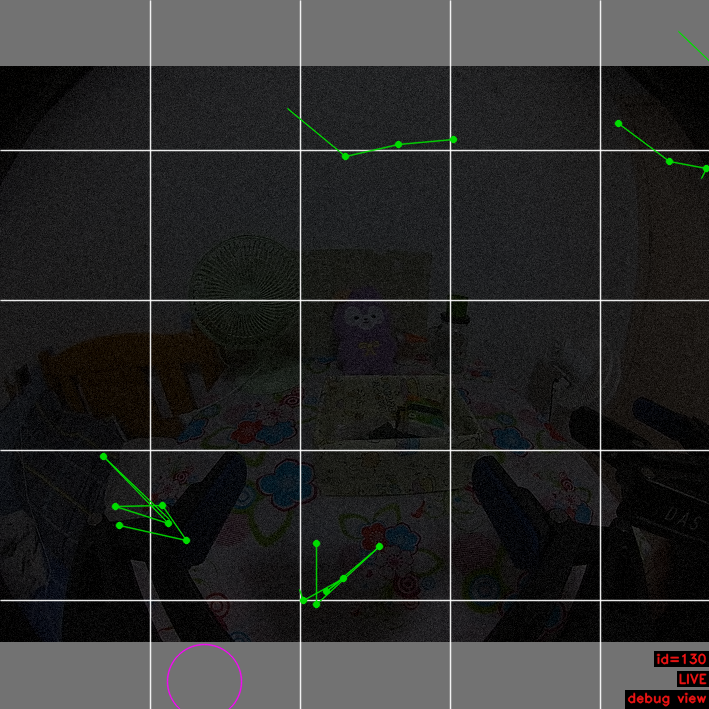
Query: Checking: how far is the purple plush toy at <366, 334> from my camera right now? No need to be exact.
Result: 60 cm
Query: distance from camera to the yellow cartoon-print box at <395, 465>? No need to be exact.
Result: 29 cm
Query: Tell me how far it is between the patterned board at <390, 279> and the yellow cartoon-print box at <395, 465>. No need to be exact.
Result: 51 cm
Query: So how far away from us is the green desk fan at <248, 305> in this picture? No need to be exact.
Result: 43 cm
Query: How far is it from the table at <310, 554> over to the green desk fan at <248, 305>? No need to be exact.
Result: 39 cm
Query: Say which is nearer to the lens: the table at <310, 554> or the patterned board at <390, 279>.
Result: The table
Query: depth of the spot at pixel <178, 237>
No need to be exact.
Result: 53 cm
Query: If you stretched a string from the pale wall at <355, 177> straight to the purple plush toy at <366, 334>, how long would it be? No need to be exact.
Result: 40 cm
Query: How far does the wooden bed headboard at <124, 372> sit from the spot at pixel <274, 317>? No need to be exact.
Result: 62 cm
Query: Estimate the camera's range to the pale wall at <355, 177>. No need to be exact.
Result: 53 cm
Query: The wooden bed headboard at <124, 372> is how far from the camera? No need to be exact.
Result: 63 cm
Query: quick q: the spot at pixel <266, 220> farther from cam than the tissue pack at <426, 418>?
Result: Yep
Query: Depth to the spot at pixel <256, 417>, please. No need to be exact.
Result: 48 cm
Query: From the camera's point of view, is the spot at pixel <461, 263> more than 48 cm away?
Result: Yep
